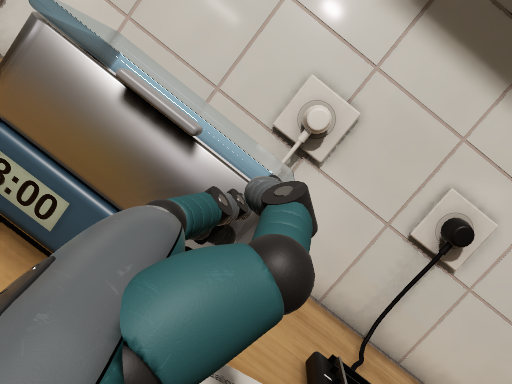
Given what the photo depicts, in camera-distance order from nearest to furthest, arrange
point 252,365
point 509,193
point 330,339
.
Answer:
1. point 252,365
2. point 330,339
3. point 509,193

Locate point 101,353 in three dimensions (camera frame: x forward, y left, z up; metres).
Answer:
(0.082, 0.030, -0.031)

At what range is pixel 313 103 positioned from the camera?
1.819 ft

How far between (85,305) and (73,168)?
0.207m

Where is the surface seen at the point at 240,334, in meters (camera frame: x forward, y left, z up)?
(0.100, 0.004, -0.034)

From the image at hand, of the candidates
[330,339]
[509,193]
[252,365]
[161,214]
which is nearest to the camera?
[161,214]

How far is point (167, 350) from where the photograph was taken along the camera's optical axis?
9.0 centimetres

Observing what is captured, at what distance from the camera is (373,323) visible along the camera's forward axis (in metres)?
0.612

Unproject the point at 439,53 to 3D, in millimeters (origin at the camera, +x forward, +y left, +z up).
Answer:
(544, -236, 178)

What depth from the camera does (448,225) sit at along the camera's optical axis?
55.7cm

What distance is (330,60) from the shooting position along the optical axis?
55.4 centimetres

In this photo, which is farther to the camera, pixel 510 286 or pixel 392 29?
pixel 510 286

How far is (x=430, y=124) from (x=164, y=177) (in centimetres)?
41.7

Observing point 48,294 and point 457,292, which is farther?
point 457,292

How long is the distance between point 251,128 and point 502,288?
0.415 meters

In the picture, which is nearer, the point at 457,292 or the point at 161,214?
the point at 161,214

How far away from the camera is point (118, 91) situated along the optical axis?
0.264 metres

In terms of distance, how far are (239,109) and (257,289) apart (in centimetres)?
48.9

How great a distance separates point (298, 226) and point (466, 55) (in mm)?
522

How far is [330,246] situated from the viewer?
59.7 centimetres

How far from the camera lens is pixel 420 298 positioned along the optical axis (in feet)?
1.973

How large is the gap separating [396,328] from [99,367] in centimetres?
60.3

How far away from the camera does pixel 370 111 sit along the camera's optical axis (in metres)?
0.562
